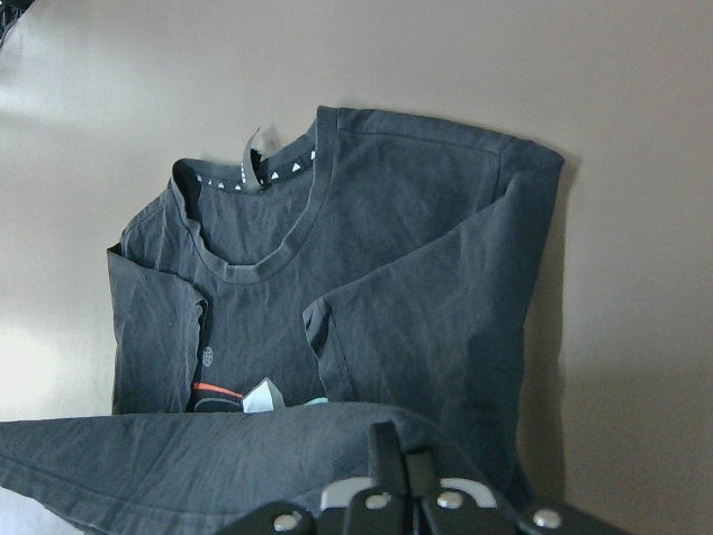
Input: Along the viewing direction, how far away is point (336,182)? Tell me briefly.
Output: The range from the camera to point (336,182) is 375 millimeters.
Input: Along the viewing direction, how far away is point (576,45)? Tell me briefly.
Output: The range from the camera to point (576,45) is 273 millimeters.
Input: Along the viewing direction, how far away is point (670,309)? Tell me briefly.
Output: The range from the camera to point (670,309) is 230 millimeters.
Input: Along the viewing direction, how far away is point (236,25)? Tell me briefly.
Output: The range from the camera to point (236,25) is 491 millimeters.
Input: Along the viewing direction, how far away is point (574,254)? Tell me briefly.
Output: The range from the camera to point (574,254) is 262 millimeters.
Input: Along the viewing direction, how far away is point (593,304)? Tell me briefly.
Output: The range from the camera to point (593,304) is 252 millimeters.
